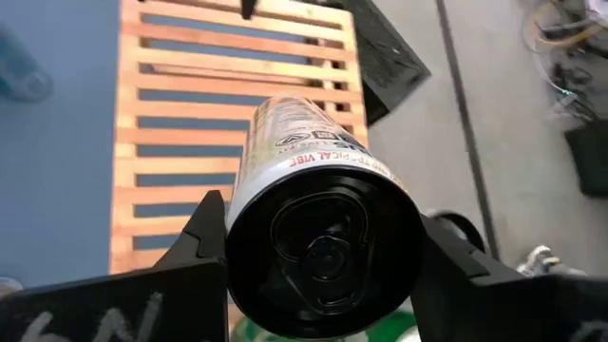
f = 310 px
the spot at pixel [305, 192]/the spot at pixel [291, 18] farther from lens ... the spot at pixel [291, 18]
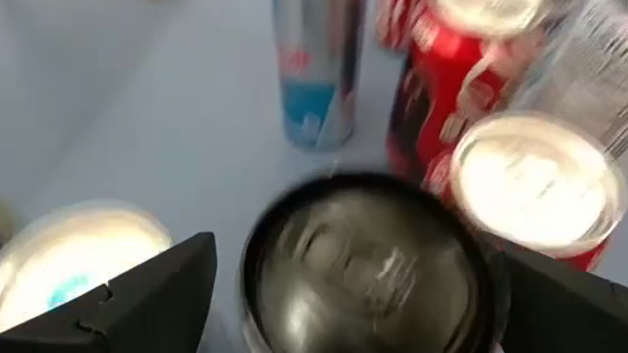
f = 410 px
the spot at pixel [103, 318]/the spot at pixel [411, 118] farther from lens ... the spot at pixel [411, 118]
